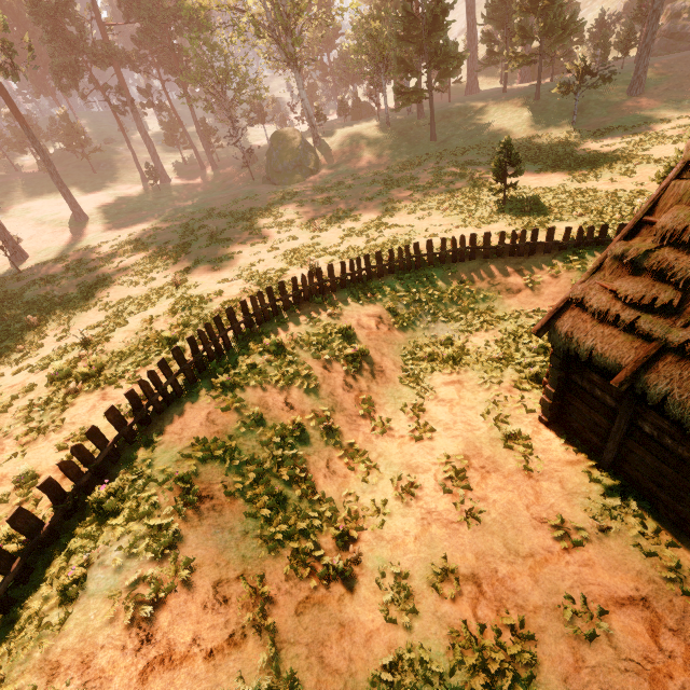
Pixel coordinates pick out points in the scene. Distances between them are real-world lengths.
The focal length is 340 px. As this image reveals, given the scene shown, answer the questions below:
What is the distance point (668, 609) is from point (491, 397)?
19.1 ft

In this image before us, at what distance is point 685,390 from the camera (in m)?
5.88

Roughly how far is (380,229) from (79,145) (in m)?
56.2

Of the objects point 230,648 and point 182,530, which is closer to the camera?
point 230,648

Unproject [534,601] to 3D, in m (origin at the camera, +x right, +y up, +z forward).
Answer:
(3.75, -5.07, 6.83)

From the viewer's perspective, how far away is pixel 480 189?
23938mm

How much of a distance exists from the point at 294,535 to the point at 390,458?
3.43 meters

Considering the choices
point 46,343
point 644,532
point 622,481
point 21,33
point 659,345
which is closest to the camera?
point 659,345

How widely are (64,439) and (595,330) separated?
43.1 feet

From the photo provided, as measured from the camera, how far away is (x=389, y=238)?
800 inches

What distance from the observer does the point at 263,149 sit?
57031 mm

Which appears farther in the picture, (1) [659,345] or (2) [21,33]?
(2) [21,33]

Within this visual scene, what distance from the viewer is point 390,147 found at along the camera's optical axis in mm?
37938

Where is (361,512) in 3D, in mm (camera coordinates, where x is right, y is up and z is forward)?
(436, -4377, 9008)

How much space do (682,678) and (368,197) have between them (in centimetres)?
2894

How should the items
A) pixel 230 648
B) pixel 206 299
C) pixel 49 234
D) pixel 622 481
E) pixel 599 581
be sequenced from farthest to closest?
1. pixel 49 234
2. pixel 206 299
3. pixel 622 481
4. pixel 599 581
5. pixel 230 648

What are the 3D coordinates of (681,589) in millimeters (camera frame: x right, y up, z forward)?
(6306, -4570, 6457)

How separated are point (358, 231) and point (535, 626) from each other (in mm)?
20741

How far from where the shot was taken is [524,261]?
15.3m

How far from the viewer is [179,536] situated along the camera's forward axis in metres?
6.83

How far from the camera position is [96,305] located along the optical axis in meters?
20.3

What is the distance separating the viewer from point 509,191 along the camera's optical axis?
22391 millimetres
